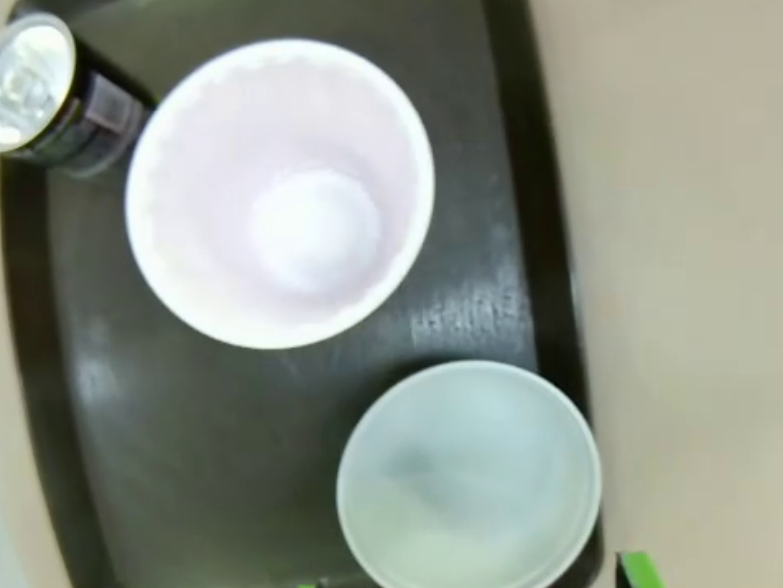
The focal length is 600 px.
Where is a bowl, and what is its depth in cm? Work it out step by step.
Location: (471, 486)
Endpoints: (336, 488), (601, 488)
Size in the image = 601 - 336 = 265 px
Real size ≈ 12.6 cm
Distance from the camera = focal length × real size / size in the image = 600 × 12.6 / 265 = 28.5 cm
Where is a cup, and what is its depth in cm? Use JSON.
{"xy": [280, 191], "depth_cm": 27.5}
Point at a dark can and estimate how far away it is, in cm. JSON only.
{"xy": [46, 91], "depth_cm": 15.4}
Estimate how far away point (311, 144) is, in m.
0.250
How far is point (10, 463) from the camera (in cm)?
27.8
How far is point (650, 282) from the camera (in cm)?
31.0
